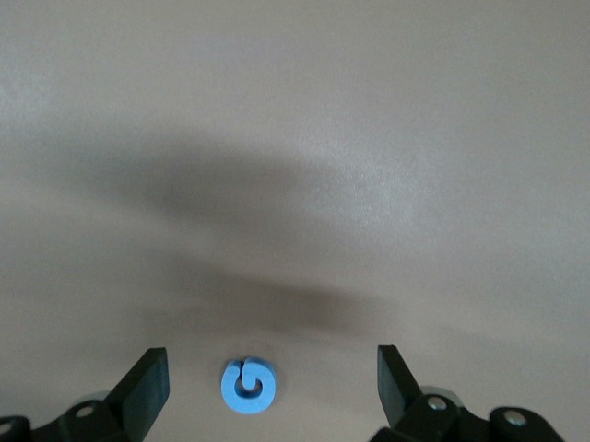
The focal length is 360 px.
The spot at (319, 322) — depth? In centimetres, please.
20.4

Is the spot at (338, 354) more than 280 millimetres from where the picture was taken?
no

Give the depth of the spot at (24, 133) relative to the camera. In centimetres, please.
19.0

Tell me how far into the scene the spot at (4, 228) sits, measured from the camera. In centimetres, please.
19.5

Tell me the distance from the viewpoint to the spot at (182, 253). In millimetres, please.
199

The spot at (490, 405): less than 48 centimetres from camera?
yes

